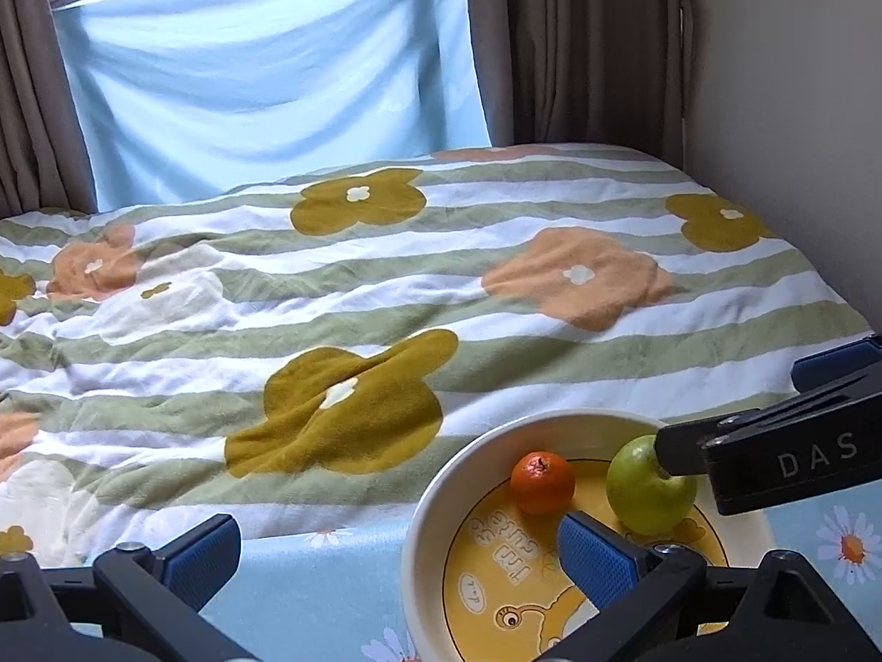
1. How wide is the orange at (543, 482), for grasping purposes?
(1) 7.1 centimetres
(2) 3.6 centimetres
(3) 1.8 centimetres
2
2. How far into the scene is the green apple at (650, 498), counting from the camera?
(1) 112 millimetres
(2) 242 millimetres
2
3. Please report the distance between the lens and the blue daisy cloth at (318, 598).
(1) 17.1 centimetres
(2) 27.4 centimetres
2
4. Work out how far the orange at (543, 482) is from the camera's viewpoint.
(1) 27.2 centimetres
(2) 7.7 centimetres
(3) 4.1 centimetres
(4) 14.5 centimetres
1
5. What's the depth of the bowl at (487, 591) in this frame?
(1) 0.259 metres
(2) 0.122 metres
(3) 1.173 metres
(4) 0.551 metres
1
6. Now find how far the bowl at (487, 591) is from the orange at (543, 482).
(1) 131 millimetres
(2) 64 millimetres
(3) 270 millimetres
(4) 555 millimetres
2
